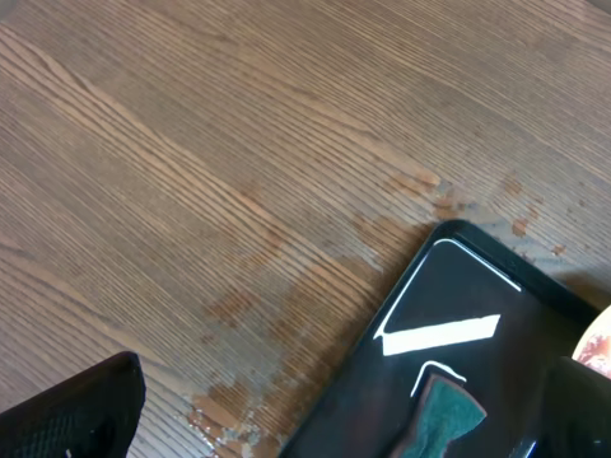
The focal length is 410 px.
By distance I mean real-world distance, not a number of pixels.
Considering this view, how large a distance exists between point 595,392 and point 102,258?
1.337ft

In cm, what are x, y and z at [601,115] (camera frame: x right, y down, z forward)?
(29.4, -11.4, 38.3)

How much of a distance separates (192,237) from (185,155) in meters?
0.082

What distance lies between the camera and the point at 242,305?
38.0cm

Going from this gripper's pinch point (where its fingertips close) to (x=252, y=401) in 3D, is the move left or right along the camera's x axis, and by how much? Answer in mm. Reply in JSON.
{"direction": "left", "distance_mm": 53}

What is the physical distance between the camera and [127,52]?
0.443 m

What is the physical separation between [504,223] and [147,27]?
41.4cm

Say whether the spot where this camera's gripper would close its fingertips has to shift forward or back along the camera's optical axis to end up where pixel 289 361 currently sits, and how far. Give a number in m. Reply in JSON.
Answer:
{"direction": "forward", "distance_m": 0.272}

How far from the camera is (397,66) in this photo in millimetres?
413

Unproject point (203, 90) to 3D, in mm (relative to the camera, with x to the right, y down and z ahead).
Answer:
(-102, -139, 426)

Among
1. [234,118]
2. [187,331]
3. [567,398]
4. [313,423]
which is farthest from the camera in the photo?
[234,118]

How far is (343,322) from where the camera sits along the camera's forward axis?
14.52 inches

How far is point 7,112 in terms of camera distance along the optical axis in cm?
44.0

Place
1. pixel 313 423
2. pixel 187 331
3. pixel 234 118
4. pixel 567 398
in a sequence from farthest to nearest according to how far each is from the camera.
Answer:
pixel 234 118 → pixel 187 331 → pixel 313 423 → pixel 567 398

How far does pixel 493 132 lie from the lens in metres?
0.390

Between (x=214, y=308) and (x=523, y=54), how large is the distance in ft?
1.300

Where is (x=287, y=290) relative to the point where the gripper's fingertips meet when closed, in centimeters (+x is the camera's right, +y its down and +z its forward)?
(-2.4, 2.2, 28.4)

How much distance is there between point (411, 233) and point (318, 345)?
0.132m

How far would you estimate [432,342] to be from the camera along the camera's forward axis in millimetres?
355

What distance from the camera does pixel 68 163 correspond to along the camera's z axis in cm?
42.3

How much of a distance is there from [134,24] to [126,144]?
0.134m

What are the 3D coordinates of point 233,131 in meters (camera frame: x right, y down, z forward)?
(-0.070, -0.095, 0.415)

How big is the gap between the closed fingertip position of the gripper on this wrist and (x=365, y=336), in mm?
278

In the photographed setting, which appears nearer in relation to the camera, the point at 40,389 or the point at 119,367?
the point at 119,367

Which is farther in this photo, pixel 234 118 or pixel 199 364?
pixel 234 118

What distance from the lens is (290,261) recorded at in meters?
0.384

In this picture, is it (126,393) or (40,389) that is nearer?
(126,393)
